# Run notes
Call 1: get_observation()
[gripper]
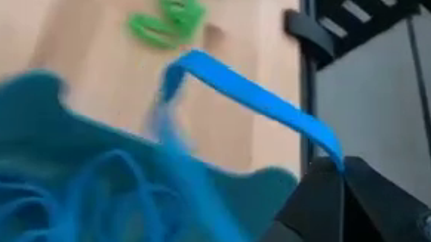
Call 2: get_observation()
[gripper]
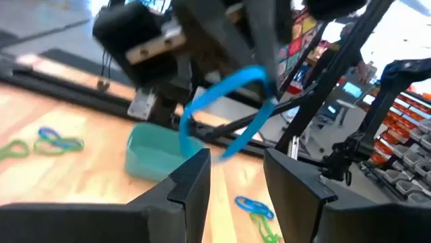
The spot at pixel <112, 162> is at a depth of 41.4 centimeters.
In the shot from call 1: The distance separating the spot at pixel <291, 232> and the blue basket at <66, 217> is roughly 16.7 centimeters.
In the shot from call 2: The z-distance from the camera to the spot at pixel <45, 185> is 32.5 centimeters.
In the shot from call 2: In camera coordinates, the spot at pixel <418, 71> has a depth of 65.3 centimeters.
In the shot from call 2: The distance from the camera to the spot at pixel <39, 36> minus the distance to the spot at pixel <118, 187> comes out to 203.4 centimeters.
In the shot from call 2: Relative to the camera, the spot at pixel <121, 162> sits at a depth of 42.2 centimeters.
